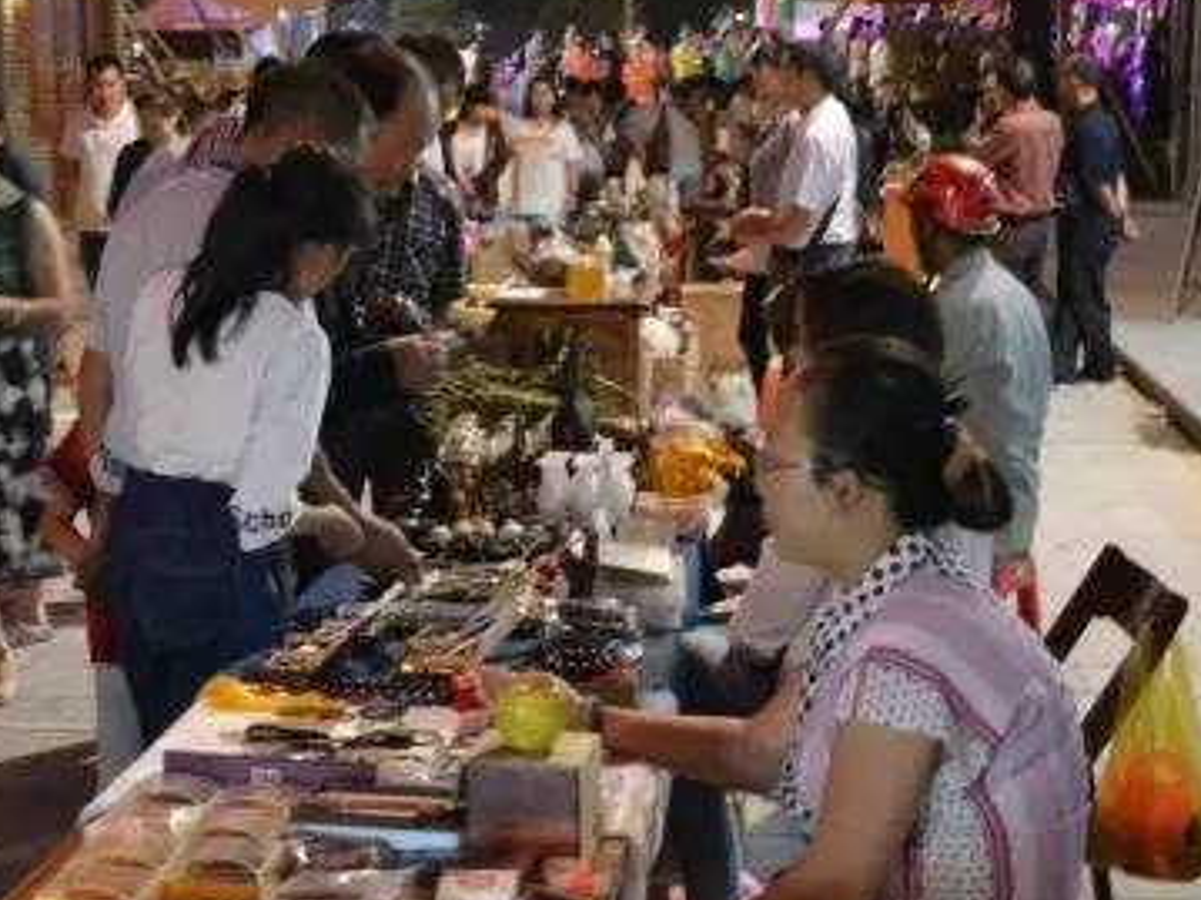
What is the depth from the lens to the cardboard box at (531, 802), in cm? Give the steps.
Opposite edges: (462, 794), (601, 794)
True size across the view: about 19.2 cm
Size in pixels = 601 - 462 = 139 px
Focal length: about 2330 px
Distance = focal length * true size / size in pixels = 2330 * 19.2 / 139 = 321.8 cm
